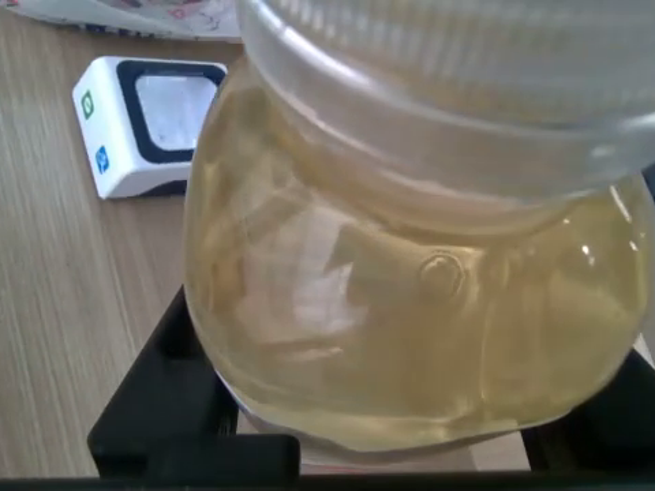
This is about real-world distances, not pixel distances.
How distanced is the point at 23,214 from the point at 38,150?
54 mm

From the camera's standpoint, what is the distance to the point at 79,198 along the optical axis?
0.346 meters

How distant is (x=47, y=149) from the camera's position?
341 millimetres

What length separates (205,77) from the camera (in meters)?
0.383

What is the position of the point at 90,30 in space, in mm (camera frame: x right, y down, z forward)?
(-211, -192, 394)

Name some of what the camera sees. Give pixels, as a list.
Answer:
- bottle (412,273)

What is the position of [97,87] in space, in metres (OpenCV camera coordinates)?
(-0.172, -0.118, 0.330)

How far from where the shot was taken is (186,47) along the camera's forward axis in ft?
1.504

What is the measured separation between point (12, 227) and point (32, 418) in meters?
0.131

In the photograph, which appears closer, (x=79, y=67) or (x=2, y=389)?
(x=2, y=389)

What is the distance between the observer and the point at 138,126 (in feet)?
1.089

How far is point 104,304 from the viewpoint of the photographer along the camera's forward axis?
13.24 inches

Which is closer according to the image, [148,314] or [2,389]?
[2,389]

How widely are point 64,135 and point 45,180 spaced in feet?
0.143

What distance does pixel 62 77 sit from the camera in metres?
0.366

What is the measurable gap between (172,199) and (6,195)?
0.126m

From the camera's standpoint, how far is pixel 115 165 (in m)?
0.330
